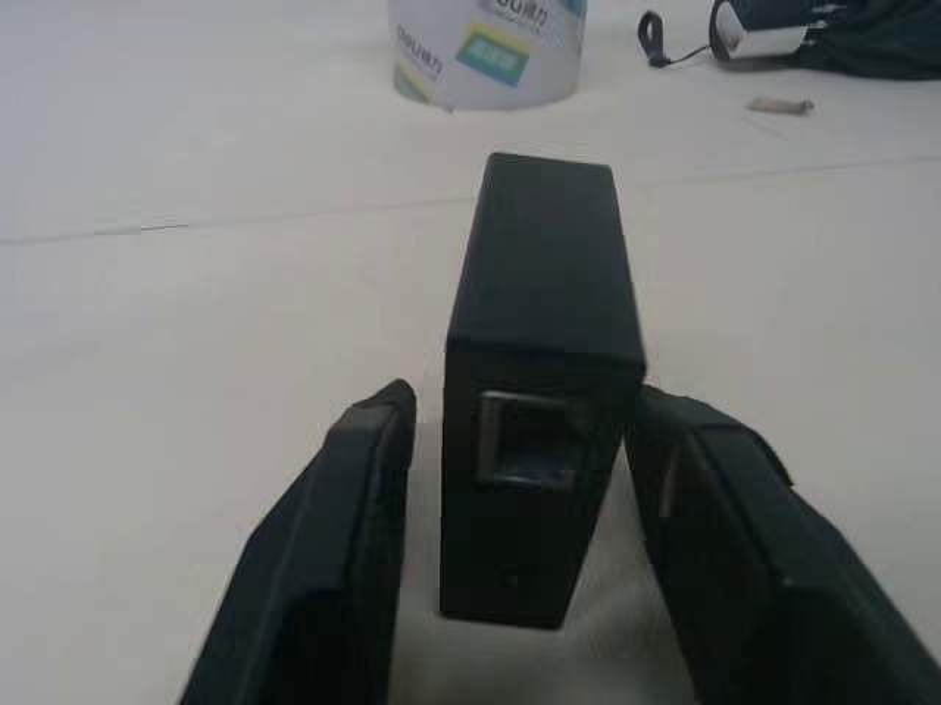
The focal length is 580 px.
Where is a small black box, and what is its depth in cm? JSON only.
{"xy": [543, 375], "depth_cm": 7.1}
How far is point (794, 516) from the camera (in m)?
0.06
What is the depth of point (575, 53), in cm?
28.0
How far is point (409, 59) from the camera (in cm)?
27.6
